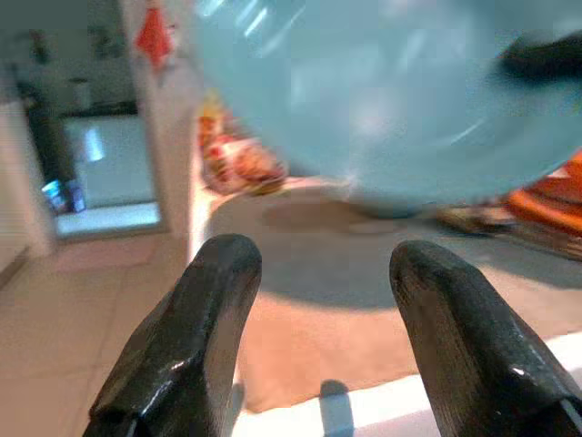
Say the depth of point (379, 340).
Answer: About 8.2 inches.
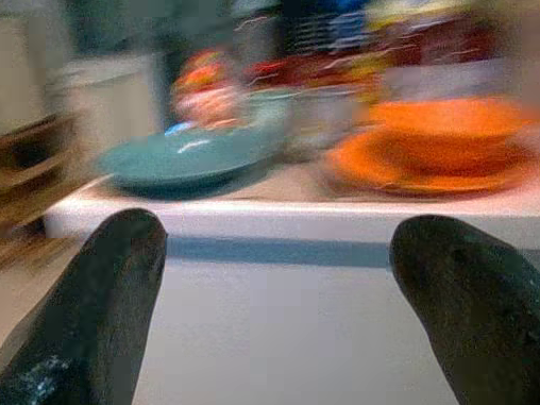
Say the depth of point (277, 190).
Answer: About 18.4 inches.
